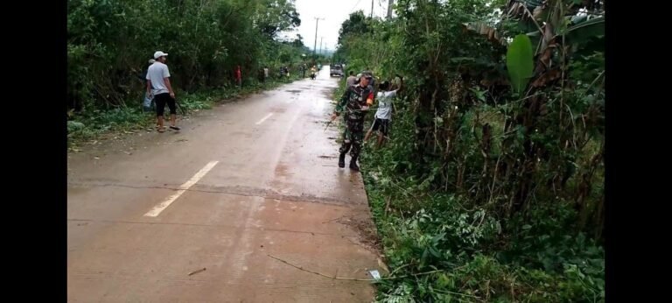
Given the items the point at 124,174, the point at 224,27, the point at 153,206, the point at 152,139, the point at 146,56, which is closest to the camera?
the point at 153,206

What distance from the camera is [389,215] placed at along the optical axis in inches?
232

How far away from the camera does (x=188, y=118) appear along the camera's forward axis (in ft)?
45.7

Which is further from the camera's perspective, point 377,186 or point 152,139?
point 152,139

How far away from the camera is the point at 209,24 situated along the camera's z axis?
19.6 meters

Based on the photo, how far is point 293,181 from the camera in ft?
23.7

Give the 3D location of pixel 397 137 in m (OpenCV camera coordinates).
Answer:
(1.07, -0.25, 8.58)

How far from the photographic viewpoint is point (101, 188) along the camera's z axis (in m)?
6.23

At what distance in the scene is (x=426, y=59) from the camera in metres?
6.94

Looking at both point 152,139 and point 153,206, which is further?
point 152,139

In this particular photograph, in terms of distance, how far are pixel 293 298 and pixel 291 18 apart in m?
51.3

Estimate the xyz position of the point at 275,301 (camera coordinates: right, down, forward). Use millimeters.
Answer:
(-442, 1091, 3582)

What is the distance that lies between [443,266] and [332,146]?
22.0 feet

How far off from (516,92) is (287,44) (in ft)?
169

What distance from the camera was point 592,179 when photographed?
4.38 metres

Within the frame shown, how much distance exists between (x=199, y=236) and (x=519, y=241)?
9.91 feet

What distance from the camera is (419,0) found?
6703 mm

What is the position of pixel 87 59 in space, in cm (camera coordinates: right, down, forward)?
(-567, -208, 1122)

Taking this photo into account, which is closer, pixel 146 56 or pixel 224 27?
pixel 146 56

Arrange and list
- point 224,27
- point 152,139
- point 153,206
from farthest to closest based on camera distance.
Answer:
point 224,27
point 152,139
point 153,206

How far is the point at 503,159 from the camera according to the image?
16.7ft

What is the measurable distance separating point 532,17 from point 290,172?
13.8 feet

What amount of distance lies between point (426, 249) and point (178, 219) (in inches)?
104
